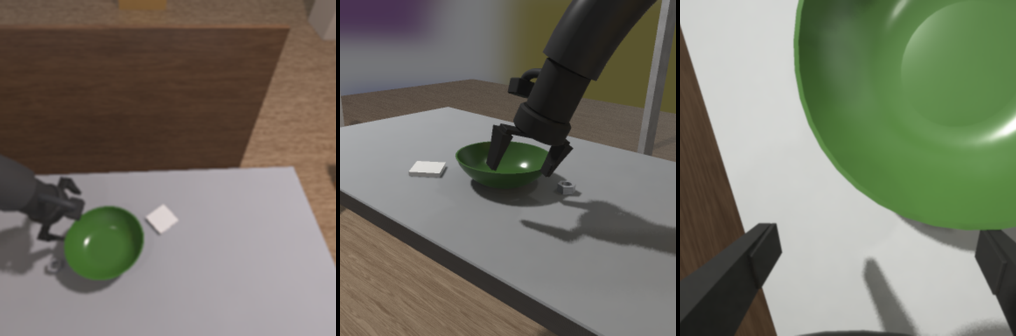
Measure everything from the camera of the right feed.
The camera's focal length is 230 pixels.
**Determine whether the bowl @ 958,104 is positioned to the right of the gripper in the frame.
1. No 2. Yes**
2

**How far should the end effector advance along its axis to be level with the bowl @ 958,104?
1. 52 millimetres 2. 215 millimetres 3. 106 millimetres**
1

